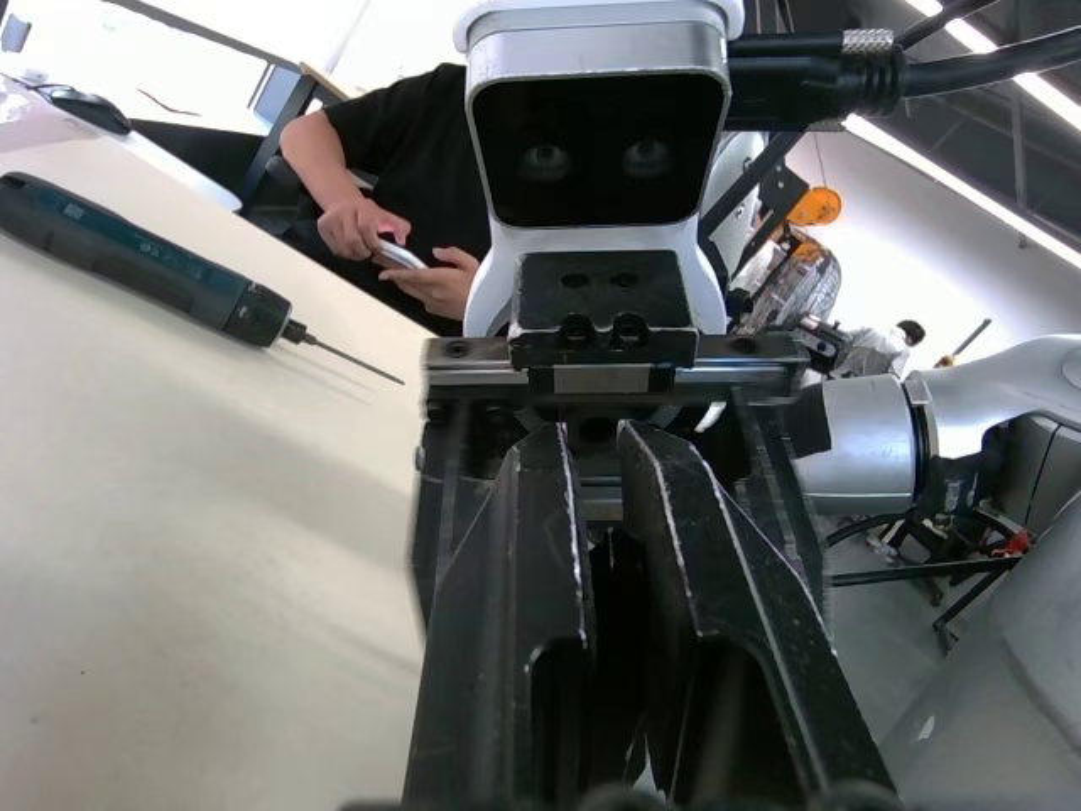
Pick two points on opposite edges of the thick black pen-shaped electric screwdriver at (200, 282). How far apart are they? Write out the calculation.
Actual size ≈ 3.5 cm
Endpoints: (186, 313), (210, 263)
Apparent size = √((210 − 186)² + (313 − 263)²) = 55 px
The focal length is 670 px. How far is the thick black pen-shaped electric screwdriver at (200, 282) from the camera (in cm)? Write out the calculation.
Depth = focal length × actual size ÷ apparent size = 670 × 3.5 ÷ 55 = 42.6 cm
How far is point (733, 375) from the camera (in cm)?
13.2
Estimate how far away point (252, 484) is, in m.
0.337
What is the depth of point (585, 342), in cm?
12.6
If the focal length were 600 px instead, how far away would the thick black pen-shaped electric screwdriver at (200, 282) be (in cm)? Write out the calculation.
Depth = focal length × actual size ÷ apparent size = 600 × 3.5 ÷ 55 = 38.2 cm
